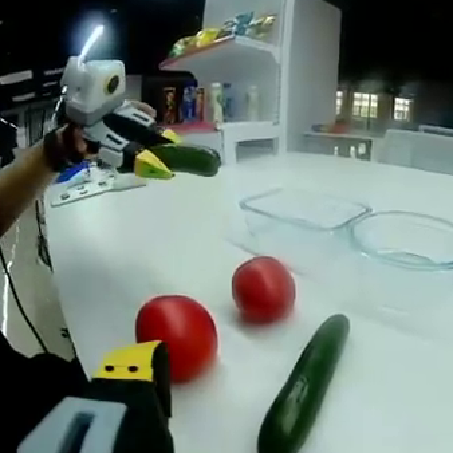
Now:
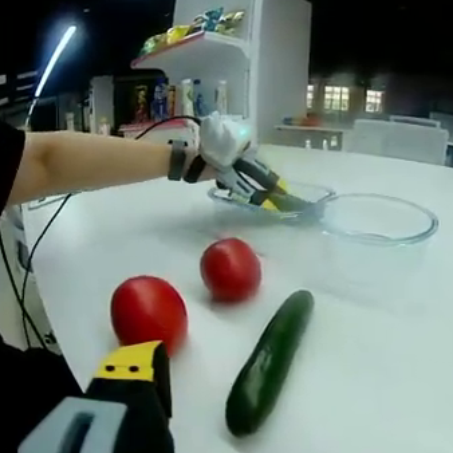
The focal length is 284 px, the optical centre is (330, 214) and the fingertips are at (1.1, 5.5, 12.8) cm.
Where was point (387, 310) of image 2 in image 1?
[426, 336]
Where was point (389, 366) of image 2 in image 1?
[425, 396]
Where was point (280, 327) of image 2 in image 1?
[317, 354]
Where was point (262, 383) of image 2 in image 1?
[296, 415]
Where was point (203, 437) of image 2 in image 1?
out of view
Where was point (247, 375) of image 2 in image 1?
[281, 406]
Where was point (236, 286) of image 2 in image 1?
[269, 306]
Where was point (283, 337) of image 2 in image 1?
[319, 365]
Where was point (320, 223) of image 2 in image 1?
[357, 241]
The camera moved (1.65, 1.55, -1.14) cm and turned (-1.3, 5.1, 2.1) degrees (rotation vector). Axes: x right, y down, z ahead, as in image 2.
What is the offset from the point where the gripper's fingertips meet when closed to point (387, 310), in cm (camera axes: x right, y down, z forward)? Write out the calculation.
Match in image 1: (426, 336)
Lens distortion: too large to triangulate
Estimated depth ≈ 28.5 cm
Right of the camera ≈ 6.1 cm
Down from the camera ≈ 10.2 cm
From the fingertips = (right, down, depth) - fingertips = (6.1, 10.2, 28.5) - (1.1, 5.5, 12.8) = (5.0, 4.7, 15.7) cm
If I closed now, would that point be between the fingertips? no
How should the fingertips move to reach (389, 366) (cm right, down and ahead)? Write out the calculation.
Match in image 1: (425, 396)
Lens distortion: too large to triangulate
Estimated depth ≈ 21.3 cm
Right of the camera ≈ 5.0 cm
Down from the camera ≈ 13.0 cm
From the fingertips = (right, down, depth) - fingertips = (5.0, 13.0, 21.3) - (1.1, 5.5, 12.8) = (3.9, 7.5, 8.5) cm
If I closed now, would that point be between the fingertips? no
